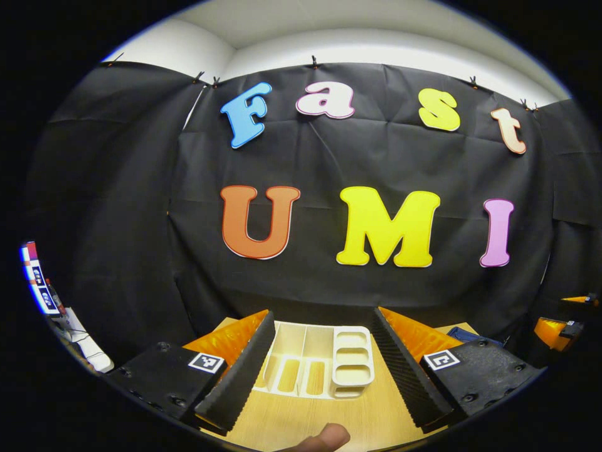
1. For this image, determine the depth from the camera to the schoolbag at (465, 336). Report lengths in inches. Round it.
Its depth is about 16 inches.
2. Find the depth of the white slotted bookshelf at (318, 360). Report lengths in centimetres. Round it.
That's 50 centimetres.
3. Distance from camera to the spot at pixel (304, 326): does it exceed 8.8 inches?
Yes
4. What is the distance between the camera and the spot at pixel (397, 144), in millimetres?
Its depth is about 571 millimetres.
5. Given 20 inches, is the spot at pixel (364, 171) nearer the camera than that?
No
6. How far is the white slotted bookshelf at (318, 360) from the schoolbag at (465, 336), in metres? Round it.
0.52 metres or so.
